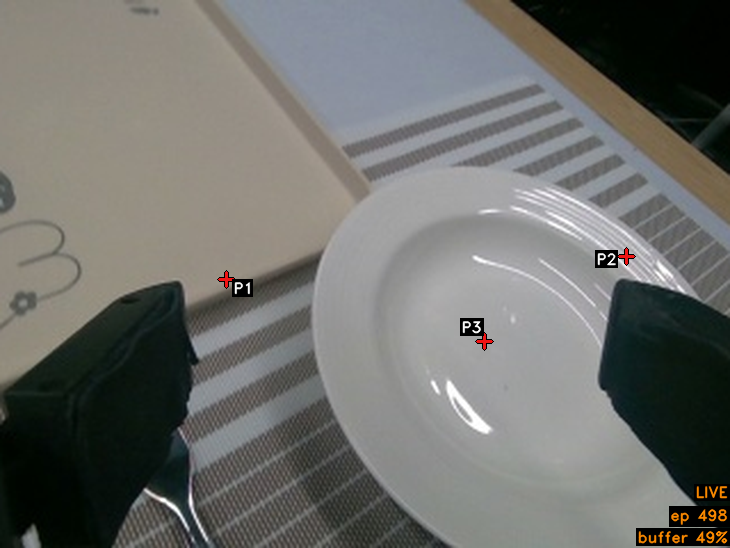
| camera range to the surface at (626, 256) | 28.1 cm |
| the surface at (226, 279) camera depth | 25.3 cm |
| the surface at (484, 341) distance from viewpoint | 25.8 cm |
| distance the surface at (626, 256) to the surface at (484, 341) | 9.8 cm |
